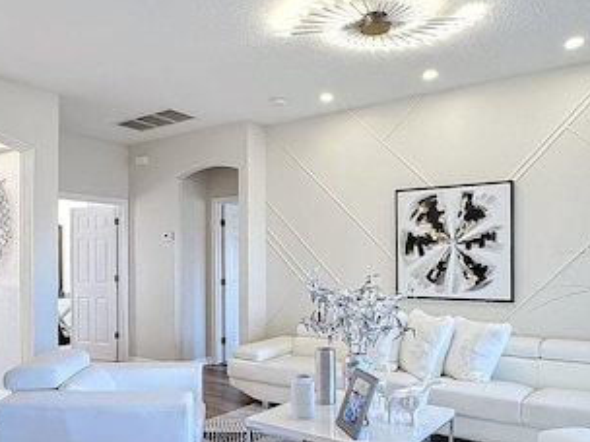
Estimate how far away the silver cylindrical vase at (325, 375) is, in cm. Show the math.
Endpoints: (325, 345), (325, 405)
Physical size ~ 35.5 cm
Size in the image = 405 - 345 = 60 px
Focal length ~ 530 px
Distance from the camera = focal length * physical size / size in the image = 530 * 35.5 / 60 = 313.6 cm
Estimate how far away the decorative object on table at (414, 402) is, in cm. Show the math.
Endpoints: (425, 380), (402, 425)
Physical size ~ 26.9 cm
Size in the image = sqrt((425 - 402)**2 + (425 - 380)**2) = 51 px
Distance from the camera = focal length * physical size / size in the image = 530 * 26.9 / 51 = 279.5 cm
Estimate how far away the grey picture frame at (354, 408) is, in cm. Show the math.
Endpoints: (368, 371), (347, 436)
Physical size ~ 34.8 cm
Size in the image = sqrt((368 - 347)**2 + (436 - 371)**2) = 68 px
Distance from the camera = focal length * physical size / size in the image = 530 * 34.8 / 68 = 271.2 cm
